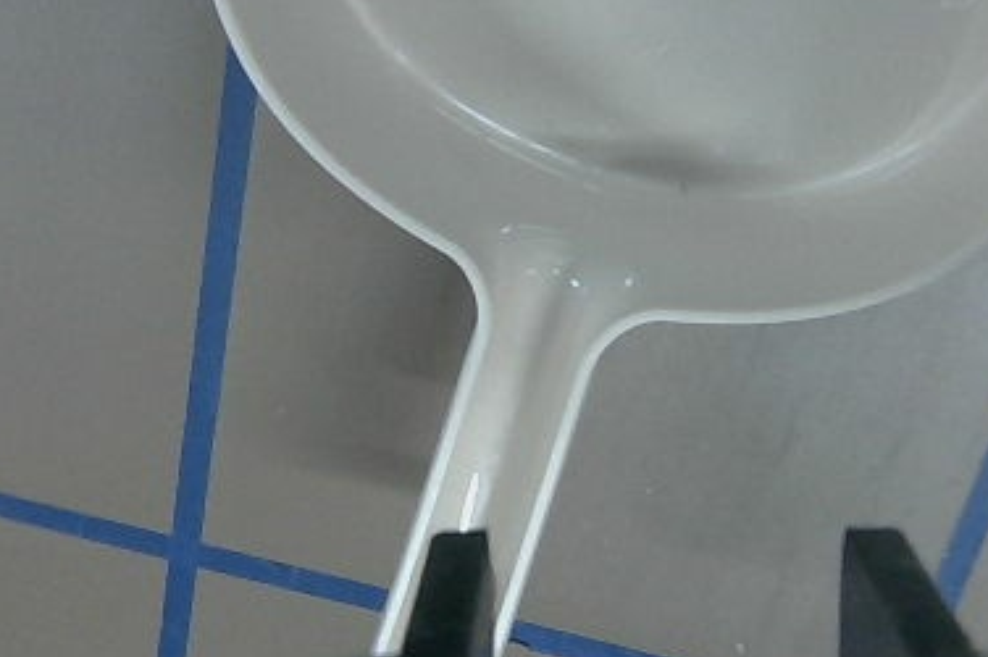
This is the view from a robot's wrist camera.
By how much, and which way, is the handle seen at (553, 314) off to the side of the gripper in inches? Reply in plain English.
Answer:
Lining my fingers up with the handle takes a sideways move of 0.9 inches to the left.
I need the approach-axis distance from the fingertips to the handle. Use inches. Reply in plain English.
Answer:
For the fingertips to be even with the handle, the arm must advance 5.2 inches.
